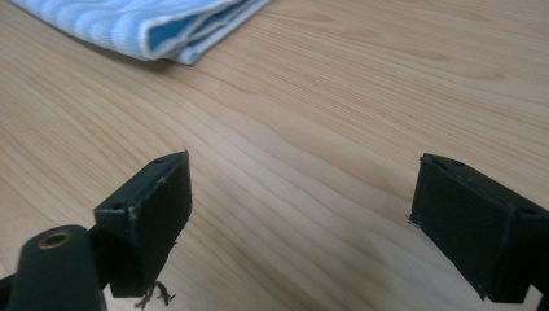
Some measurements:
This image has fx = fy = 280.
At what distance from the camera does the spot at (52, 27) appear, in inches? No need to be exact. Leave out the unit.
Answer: 9
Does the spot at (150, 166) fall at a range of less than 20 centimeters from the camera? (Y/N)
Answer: Y
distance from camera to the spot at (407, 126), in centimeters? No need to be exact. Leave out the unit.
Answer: 15
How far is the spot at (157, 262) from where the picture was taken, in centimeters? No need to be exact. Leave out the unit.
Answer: 7
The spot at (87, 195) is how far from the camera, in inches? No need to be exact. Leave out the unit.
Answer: 5
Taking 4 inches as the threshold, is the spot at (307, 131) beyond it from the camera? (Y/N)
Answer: Y
